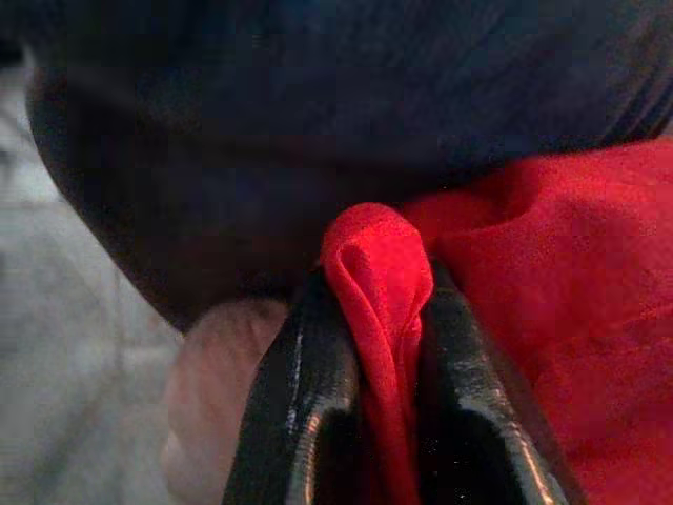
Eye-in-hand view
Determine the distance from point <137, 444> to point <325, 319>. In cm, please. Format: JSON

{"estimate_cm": 56.1}

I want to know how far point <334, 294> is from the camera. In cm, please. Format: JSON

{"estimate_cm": 6.8}

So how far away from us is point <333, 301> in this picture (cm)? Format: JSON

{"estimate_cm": 6.8}

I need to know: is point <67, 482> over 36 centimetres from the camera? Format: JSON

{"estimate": true}

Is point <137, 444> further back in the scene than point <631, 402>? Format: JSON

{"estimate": true}

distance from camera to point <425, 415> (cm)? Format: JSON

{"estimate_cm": 6.2}

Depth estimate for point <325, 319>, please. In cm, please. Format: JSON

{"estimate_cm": 6.5}

